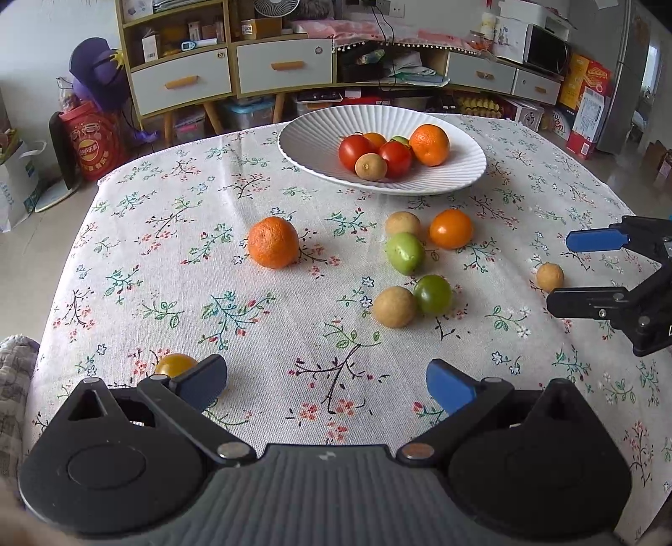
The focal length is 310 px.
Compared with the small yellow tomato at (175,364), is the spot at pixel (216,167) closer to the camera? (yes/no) No
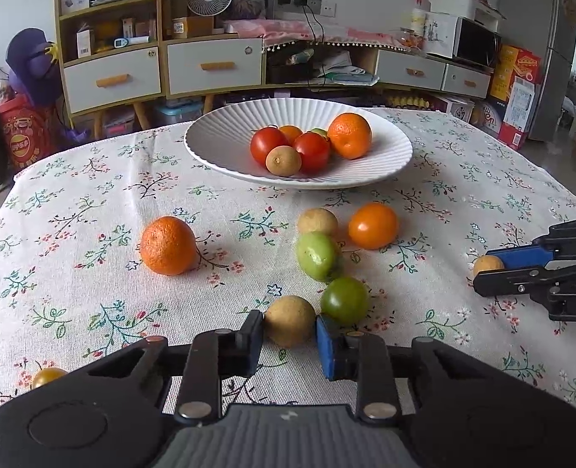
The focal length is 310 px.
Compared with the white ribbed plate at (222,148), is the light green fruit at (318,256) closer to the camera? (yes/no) Yes
